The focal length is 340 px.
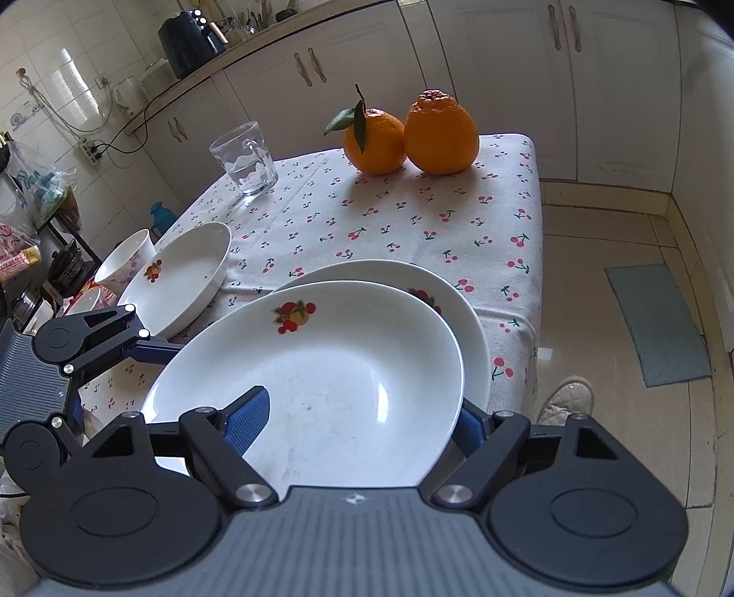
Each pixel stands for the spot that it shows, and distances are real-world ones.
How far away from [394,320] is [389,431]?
0.055 metres

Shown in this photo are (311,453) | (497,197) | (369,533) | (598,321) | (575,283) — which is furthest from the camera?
(575,283)

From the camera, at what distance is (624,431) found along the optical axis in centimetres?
53.6

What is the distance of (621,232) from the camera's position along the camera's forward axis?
0.839 metres

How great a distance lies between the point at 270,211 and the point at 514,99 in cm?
87.2

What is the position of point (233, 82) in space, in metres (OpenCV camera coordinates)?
(-0.489, -0.929, 1.066)

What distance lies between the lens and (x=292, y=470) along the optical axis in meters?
0.142

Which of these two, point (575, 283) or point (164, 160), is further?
point (164, 160)

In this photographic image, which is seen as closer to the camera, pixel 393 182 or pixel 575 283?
pixel 393 182

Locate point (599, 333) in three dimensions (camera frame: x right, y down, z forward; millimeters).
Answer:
(607, 44, 696)

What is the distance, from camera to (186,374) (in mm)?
172

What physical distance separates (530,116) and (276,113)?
3.043ft

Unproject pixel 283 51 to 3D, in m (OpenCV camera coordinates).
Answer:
(-0.252, -0.920, 0.911)

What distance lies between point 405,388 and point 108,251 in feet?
6.324

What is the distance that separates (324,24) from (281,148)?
1.919ft

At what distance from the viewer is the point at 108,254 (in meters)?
1.468

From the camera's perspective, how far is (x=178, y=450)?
0.084 metres

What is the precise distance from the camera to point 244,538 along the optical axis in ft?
0.146

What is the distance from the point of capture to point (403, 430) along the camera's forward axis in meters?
0.138

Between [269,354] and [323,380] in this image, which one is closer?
[323,380]

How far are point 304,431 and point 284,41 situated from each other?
4.081ft

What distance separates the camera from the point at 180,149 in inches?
57.49

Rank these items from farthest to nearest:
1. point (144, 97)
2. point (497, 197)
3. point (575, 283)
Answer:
point (144, 97)
point (575, 283)
point (497, 197)
